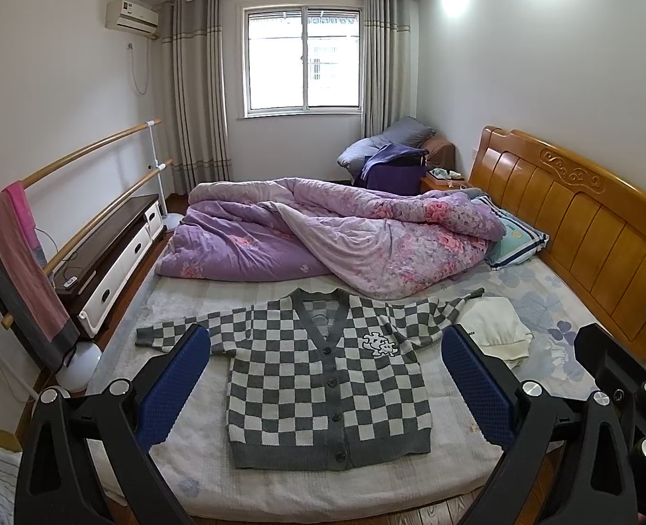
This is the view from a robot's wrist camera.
Give me the range from the camera to the spot at [328, 246]. No need to be exact. Tell me briefly.

Somewhere near 1.2 m.

what depth is the low cabinet at pixel [113, 254] at
No need to be exact. Tell me briefly.

Maybe 1.7 m.

Distance from camera: which is greater, the crumpled purple floral quilt at pixel [326, 239] or the spot at [421, 163]? Answer in a sentence.

That would be the spot at [421, 163].

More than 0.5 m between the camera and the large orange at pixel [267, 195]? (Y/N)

There isn't a large orange in this view.

distance from the spot at [323, 85] to the spot at [261, 171]? No need to be exact. Tell me briefly.

~1.3 m

Camera-wise, the spot at [332, 225] or the folded white garment at pixel [498, 329], which is closer? Tell me briefly.

the folded white garment at pixel [498, 329]

